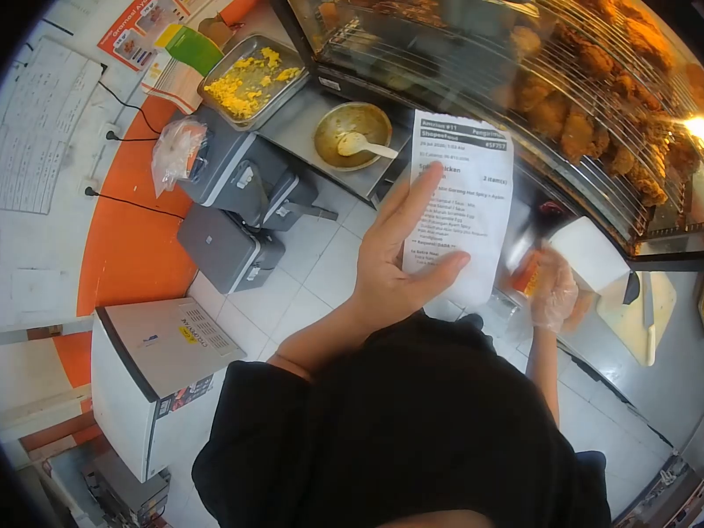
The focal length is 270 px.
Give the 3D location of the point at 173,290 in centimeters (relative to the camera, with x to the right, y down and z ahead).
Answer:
(-117.6, 16.7, 148.9)

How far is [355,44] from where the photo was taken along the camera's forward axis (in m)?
0.452

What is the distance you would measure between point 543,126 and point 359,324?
466mm

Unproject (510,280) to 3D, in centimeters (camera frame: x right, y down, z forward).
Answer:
(36.0, 3.8, 54.3)

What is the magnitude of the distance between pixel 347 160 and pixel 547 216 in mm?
468

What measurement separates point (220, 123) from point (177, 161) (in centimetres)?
22.0

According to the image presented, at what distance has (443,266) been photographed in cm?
19.8

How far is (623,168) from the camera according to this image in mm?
296

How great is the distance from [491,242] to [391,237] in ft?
0.265

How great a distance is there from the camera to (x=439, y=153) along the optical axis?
173 mm

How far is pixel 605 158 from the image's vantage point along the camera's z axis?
30.7cm

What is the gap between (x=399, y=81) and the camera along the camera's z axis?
1.611 feet

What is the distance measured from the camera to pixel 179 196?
120.7cm

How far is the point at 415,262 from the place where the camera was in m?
0.215

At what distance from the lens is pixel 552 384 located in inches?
12.42

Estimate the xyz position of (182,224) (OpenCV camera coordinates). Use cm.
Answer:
(-96.8, -22.1, 130.9)
